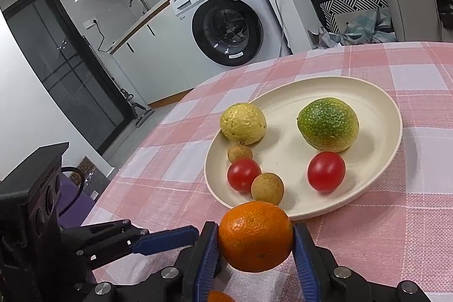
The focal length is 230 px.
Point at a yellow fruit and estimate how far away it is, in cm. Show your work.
Position in the image: (243, 123)
Opposite edges: (219, 124), (266, 124)
Size in pixels = 266 - 219 = 47 px
Physical size ≈ 5.0 cm
Depth = focal length * physical size / size in pixels = 230 * 5.0 / 47 = 24.5 cm
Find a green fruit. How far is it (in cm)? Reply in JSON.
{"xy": [328, 123], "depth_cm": 16.9}
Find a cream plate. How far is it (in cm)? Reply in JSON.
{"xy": [282, 153], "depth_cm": 22.9}
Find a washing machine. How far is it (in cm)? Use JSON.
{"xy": [240, 40], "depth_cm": 131.7}
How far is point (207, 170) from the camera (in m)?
0.225
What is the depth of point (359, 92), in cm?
22.2
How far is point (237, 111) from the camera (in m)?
0.234
